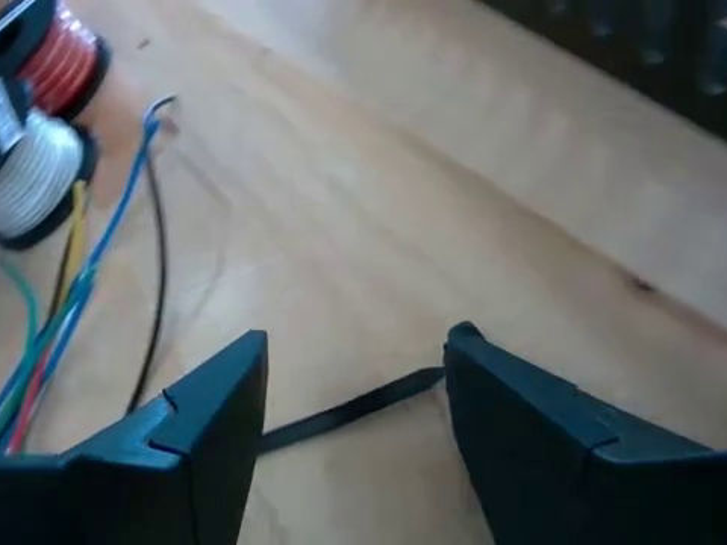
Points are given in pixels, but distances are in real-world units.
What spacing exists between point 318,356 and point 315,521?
0.119 feet

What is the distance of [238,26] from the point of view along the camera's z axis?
0.175 meters

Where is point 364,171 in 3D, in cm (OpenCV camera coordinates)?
(0.0, -2.7, 13.3)

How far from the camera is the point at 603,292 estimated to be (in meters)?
0.101

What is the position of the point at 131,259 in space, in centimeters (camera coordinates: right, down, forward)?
(-7.7, -0.4, 15.6)

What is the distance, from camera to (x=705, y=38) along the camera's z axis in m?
0.102

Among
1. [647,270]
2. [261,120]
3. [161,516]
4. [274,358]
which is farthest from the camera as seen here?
[261,120]

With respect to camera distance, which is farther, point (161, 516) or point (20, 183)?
point (20, 183)

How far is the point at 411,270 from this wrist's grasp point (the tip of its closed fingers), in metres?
0.023

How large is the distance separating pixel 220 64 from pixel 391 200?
0.093m

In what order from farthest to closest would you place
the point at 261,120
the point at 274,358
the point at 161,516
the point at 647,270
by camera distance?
the point at 261,120, the point at 274,358, the point at 647,270, the point at 161,516

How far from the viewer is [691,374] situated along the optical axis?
92mm

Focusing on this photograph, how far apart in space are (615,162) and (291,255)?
0.079 meters

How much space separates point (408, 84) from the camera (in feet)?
0.450

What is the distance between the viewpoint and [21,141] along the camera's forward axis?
164 mm

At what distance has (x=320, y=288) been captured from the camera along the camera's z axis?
0.126m

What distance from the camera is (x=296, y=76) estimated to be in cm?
15.5

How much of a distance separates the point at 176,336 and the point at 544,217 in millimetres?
102

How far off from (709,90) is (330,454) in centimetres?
10.8

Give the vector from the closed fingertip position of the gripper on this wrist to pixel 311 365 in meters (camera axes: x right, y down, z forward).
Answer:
(-0.014, 0.004, 0.010)

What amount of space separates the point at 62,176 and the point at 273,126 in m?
0.092

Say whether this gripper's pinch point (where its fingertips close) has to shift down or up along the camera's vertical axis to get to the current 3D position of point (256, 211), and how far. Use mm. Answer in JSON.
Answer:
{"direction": "up", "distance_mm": 37}

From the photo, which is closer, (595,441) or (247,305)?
(595,441)

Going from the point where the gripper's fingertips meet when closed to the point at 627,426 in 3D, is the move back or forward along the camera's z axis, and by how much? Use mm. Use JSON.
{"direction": "back", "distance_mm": 42}

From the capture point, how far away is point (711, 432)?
0.288ft

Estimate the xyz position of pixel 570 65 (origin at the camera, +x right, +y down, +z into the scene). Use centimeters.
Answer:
(4.9, -4.9, 12.1)

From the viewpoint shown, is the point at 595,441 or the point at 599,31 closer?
the point at 595,441
